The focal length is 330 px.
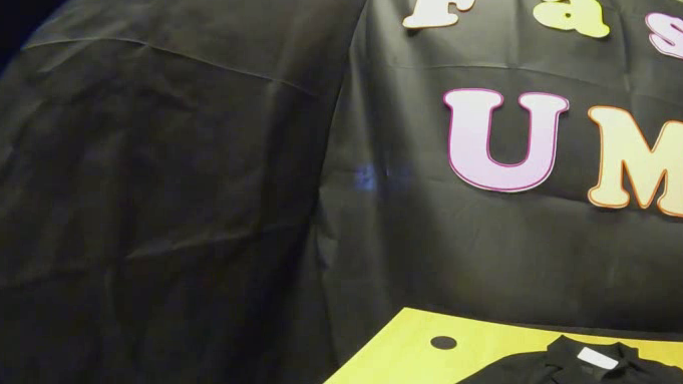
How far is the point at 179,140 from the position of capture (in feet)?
1.65

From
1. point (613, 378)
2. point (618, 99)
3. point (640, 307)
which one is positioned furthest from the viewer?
point (618, 99)

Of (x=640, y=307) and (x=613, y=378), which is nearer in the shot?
(x=613, y=378)

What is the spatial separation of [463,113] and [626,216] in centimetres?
50.6

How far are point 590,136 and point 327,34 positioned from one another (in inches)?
31.15

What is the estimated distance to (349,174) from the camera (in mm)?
924

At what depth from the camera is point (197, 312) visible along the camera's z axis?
512mm

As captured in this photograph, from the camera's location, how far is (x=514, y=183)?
678mm

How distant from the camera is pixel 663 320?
0.40 metres

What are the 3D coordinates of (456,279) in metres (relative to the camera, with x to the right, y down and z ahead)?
(0.282, 0.243, 0.717)

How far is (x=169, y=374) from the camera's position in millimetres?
419

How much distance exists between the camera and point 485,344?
0.47m

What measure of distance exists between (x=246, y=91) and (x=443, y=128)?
502 mm

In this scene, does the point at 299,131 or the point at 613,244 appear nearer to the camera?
the point at 613,244

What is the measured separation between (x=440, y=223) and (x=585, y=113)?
19.84 inches

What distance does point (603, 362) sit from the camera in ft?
1.15

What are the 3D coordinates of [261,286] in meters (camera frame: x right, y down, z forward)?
(-0.192, 0.231, 0.683)

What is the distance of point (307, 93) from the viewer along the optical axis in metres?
0.82

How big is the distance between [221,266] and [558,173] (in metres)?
0.78

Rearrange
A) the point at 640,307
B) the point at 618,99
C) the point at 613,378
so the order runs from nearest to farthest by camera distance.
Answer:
the point at 613,378, the point at 640,307, the point at 618,99

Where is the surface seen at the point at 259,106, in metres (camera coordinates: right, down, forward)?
(-0.189, -0.218, 0.673)

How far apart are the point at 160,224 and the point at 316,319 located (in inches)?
23.31
